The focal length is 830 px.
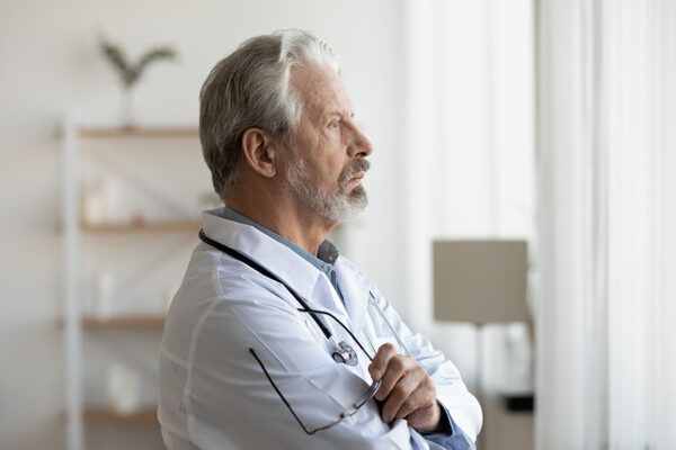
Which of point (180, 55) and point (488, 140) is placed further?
point (180, 55)

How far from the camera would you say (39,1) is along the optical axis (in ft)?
13.5

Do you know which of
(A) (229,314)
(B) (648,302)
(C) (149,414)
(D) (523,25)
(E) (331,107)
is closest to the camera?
(A) (229,314)

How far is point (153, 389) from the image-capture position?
4.16 meters

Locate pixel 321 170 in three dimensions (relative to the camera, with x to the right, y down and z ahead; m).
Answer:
(-0.03, -0.09, 1.42)

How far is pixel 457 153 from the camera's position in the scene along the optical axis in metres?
3.33

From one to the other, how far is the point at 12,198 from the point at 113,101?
2.26ft

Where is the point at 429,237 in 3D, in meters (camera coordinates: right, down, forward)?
(0.40, 0.06, 3.64)

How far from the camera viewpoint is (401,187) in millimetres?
4141

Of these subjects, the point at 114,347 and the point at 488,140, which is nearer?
the point at 488,140

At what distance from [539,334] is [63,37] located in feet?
9.61

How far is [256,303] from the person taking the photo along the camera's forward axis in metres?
1.17

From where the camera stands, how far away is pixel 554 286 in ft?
7.15

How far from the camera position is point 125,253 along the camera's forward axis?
4.15 meters

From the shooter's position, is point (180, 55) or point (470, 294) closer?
point (470, 294)

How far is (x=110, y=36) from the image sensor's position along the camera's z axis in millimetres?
4129

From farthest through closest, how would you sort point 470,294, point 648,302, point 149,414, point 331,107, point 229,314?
point 149,414
point 470,294
point 648,302
point 331,107
point 229,314

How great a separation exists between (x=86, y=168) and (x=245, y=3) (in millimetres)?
1140

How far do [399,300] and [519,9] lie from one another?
160 centimetres

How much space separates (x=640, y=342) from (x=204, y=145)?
1.06 m

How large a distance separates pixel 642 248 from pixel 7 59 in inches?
133

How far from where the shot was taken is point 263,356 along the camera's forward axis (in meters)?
1.13

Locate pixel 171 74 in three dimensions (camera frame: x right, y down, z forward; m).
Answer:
(-0.83, -0.75, 4.14)
